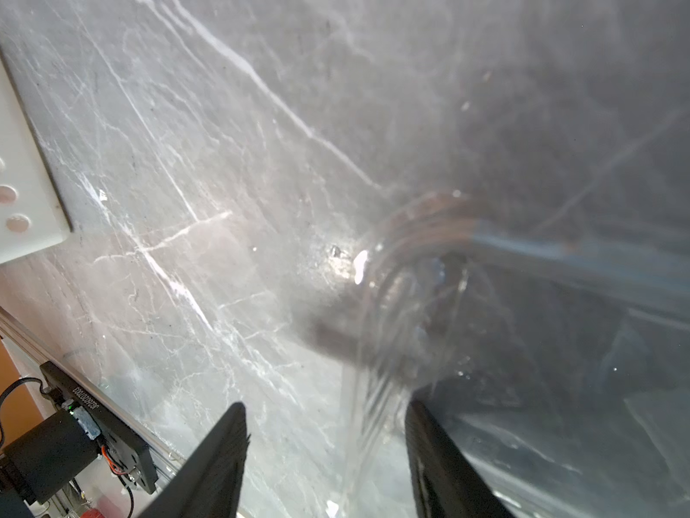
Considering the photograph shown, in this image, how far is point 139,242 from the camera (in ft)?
0.457

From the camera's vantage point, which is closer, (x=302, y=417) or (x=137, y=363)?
(x=302, y=417)

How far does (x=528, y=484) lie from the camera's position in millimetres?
88

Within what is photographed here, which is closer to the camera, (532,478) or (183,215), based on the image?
(532,478)

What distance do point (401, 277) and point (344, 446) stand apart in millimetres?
80

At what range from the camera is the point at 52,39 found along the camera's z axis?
0.114 metres

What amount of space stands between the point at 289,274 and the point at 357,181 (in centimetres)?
4.1

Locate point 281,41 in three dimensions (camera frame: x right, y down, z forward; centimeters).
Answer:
(-1.7, -5.3, 7.3)

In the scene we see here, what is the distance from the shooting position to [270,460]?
15.7cm

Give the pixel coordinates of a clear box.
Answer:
(437, 314)

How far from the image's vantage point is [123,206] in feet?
0.441

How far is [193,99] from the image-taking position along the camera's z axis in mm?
92

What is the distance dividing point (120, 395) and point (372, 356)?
264mm

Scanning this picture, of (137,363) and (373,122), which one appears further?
(137,363)

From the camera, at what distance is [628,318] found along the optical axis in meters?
0.063

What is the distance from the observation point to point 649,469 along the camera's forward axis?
0.238ft

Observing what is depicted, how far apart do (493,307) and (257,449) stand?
148mm

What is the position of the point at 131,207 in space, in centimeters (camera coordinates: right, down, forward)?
(-10.2, -2.3, 13.1)
